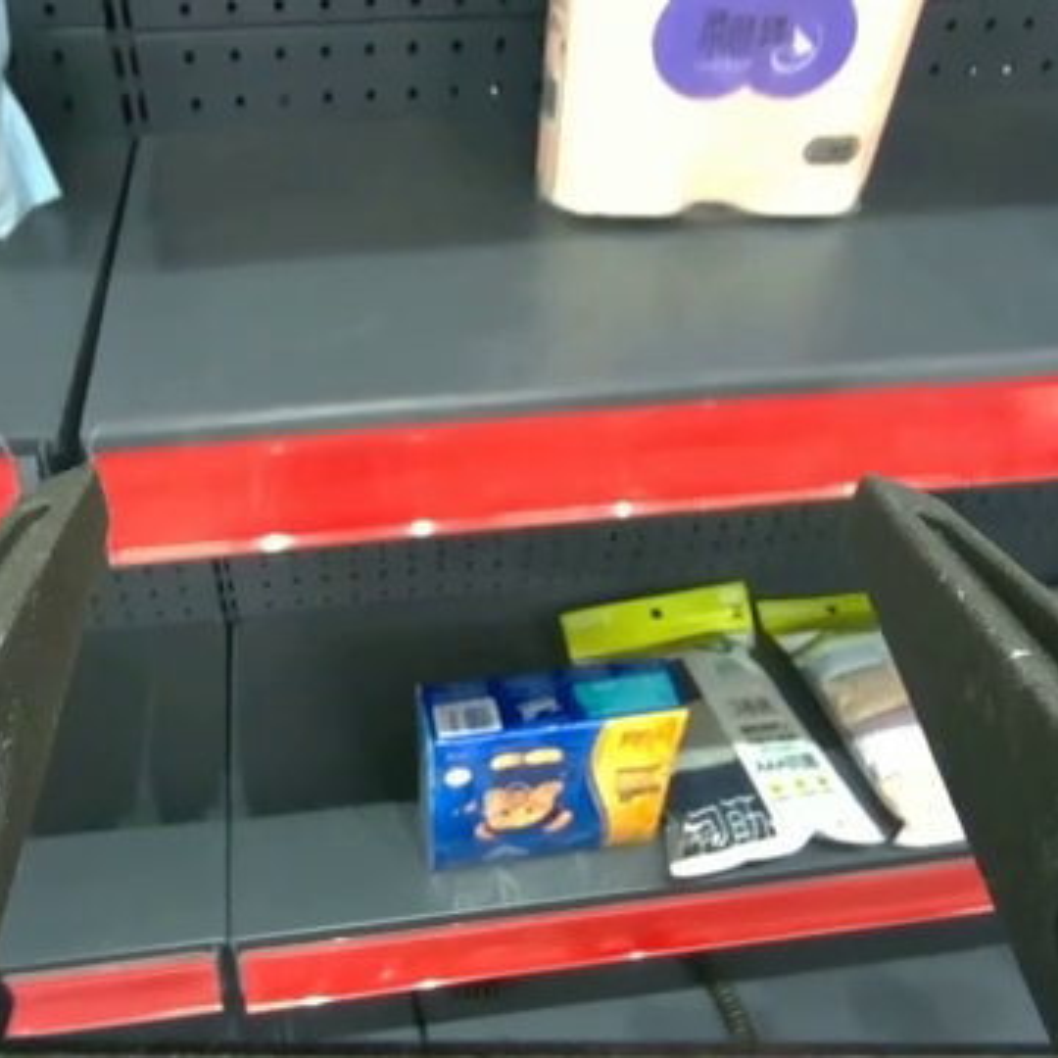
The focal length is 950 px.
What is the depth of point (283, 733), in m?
0.74
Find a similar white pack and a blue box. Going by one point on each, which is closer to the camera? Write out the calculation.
Similar white pack: pixel (715, 98), depth ≈ 41.9 cm
Blue box: pixel (551, 745), depth ≈ 58.3 cm
Comparison: 41.9 < 58.3
Answer: similar white pack
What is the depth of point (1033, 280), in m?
0.41
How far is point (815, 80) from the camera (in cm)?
41.7
